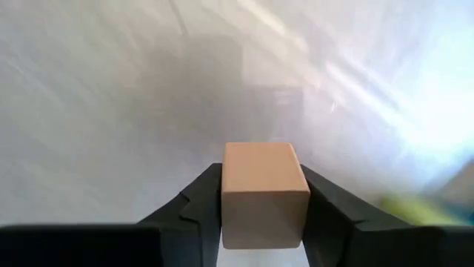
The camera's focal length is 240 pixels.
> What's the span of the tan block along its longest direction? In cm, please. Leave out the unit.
4.1
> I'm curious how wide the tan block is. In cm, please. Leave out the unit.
2.9
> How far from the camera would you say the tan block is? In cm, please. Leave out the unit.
7.9
